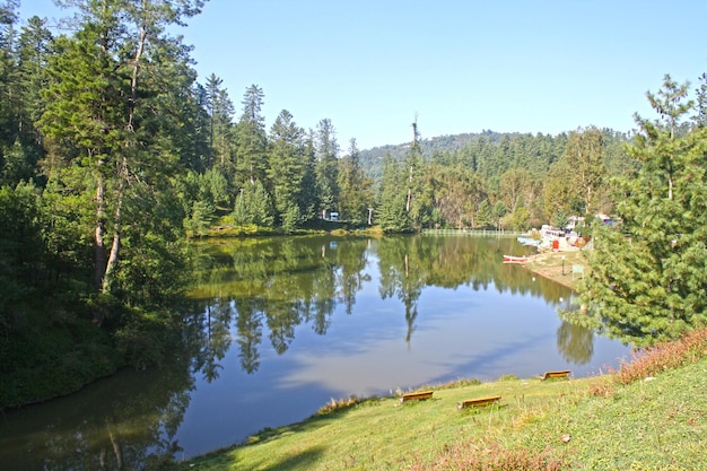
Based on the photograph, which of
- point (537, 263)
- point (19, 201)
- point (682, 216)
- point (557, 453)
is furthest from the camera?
point (537, 263)

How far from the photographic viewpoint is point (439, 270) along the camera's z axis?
2153 inches

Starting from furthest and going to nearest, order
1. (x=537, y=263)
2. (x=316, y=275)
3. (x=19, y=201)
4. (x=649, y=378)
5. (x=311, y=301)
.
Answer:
(x=537, y=263) → (x=316, y=275) → (x=311, y=301) → (x=19, y=201) → (x=649, y=378)

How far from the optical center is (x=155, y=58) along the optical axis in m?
21.7

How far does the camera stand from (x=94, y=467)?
44.5 ft

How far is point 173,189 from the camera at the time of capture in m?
23.4

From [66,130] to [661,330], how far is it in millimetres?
23192

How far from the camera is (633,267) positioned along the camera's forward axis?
16.8 m

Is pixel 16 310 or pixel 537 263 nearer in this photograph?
pixel 16 310

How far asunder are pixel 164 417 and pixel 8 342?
5811mm

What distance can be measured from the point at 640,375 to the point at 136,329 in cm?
1828

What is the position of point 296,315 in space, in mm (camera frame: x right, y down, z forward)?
(-3537, 4972, 31453)

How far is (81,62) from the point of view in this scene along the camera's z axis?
1986 centimetres

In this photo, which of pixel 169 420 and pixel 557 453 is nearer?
pixel 557 453

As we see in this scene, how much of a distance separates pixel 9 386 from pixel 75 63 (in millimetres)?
12407

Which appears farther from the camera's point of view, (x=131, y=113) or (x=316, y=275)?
(x=316, y=275)

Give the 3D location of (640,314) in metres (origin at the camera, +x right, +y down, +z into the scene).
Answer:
(9.36, 2.57, 16.52)

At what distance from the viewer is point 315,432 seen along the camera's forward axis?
46.0ft

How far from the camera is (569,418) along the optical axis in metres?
8.38

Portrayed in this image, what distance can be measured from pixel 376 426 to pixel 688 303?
10.3 meters

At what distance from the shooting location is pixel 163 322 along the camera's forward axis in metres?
21.9

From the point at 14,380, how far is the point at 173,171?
32.8 ft

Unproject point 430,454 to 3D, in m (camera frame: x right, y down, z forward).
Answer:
(1.33, 3.78, 8.75)
